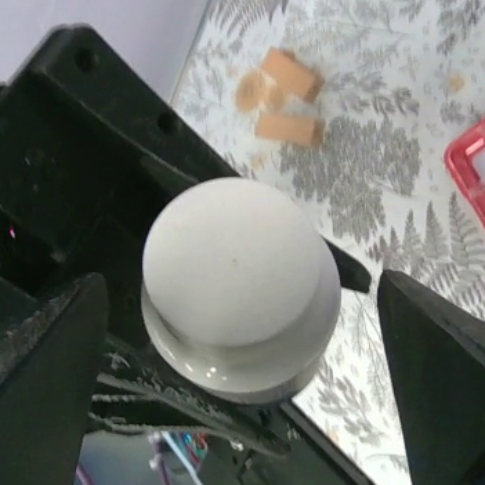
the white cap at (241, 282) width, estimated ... 4.8 centimetres
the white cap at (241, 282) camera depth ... 13.1 centimetres
